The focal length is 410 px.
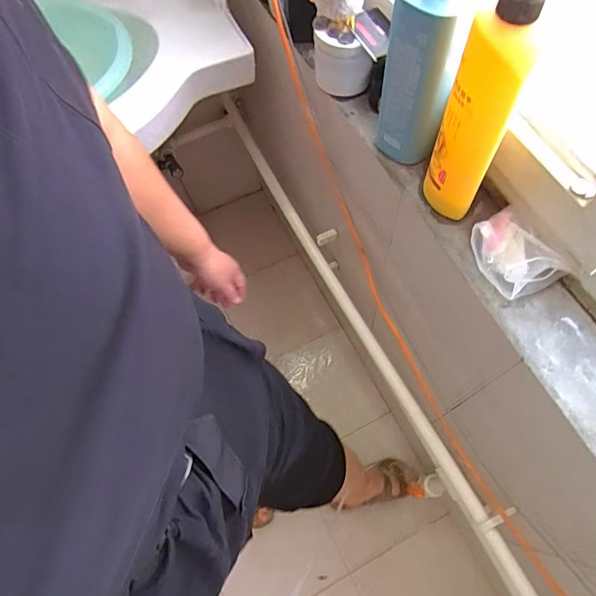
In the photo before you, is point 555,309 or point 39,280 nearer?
point 39,280

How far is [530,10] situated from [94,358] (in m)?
0.375

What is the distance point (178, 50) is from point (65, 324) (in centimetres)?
73.1

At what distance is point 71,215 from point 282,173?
36.76 inches

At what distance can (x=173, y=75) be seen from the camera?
765 millimetres

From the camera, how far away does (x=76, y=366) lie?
165 mm

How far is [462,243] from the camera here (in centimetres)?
48.1

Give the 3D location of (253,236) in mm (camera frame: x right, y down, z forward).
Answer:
(-143, -203, 1467)

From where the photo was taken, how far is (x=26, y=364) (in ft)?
0.510

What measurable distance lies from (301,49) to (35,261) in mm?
610

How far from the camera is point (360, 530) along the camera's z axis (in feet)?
3.364

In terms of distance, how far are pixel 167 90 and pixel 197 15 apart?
0.424 ft

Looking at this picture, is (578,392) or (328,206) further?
(328,206)

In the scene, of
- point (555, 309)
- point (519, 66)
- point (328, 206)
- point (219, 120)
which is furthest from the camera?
point (219, 120)

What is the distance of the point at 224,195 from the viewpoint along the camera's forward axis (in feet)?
4.818

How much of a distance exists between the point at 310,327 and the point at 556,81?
97.6cm

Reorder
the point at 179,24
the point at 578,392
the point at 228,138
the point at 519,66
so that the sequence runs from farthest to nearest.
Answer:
the point at 228,138 > the point at 179,24 > the point at 578,392 > the point at 519,66

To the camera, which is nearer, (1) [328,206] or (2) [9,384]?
(2) [9,384]

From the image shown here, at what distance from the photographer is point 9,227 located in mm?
159

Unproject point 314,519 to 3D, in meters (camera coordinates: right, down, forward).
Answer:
(0.051, 0.597, 1.054)

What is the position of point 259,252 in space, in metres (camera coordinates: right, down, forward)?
(-0.124, -0.148, 1.459)

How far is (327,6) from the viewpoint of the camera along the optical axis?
527mm

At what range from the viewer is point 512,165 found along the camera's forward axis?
17.40 inches
